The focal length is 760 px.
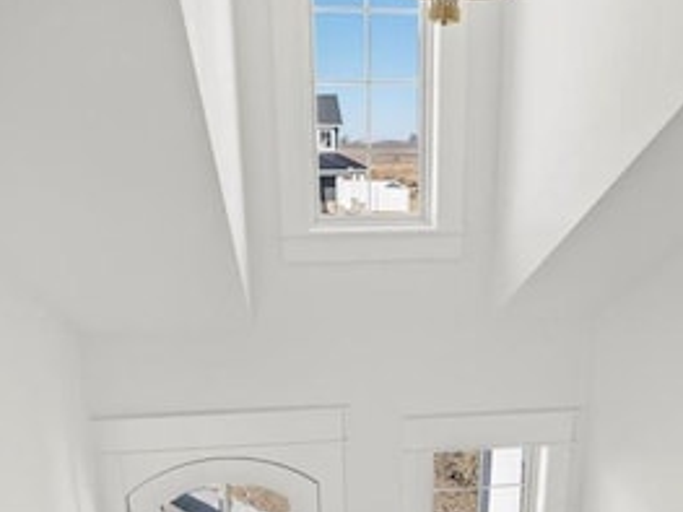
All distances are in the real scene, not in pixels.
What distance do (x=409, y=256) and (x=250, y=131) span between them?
0.86 m

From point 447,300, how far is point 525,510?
1.38m

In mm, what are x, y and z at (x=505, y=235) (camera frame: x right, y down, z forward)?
(720, -77, 3342)

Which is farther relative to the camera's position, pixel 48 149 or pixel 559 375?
pixel 559 375

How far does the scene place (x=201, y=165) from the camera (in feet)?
6.69

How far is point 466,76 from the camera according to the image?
3.30 m

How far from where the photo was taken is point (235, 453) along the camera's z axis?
368cm

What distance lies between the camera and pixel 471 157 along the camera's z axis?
339cm

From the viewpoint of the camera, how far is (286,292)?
3474 millimetres

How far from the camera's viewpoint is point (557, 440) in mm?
3847

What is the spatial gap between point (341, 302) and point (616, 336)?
1321 millimetres

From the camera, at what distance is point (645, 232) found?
277 cm

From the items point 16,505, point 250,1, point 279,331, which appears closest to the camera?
point 16,505

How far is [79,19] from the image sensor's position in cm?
152

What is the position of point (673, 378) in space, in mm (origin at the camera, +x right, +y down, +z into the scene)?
(1366, 503, 3009)

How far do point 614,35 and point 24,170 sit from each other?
167 cm

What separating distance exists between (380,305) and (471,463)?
1.13 metres

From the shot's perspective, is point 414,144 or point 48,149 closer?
point 48,149

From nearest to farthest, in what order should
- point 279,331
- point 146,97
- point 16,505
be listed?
1. point 146,97
2. point 16,505
3. point 279,331

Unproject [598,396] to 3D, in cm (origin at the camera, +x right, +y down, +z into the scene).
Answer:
(132, 72, 376)

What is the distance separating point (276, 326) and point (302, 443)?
0.60 meters

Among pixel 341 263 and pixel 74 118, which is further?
pixel 341 263

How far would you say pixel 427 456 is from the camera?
3.77 m
